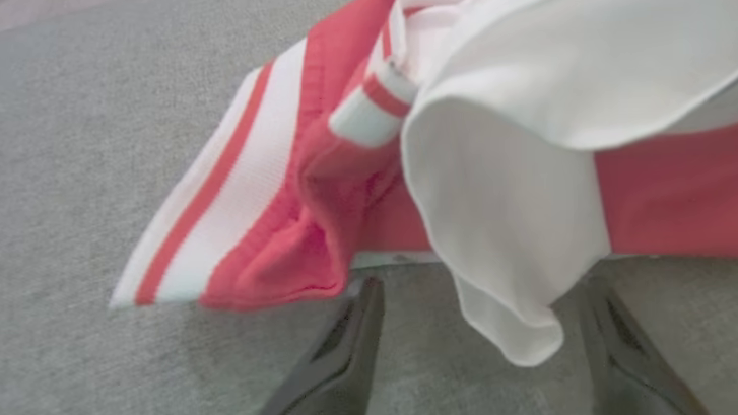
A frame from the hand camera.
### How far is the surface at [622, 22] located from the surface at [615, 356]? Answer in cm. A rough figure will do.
approximately 5 centimeters

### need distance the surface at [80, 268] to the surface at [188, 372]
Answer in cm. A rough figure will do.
approximately 5 centimeters

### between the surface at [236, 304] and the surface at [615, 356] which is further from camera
the surface at [236, 304]

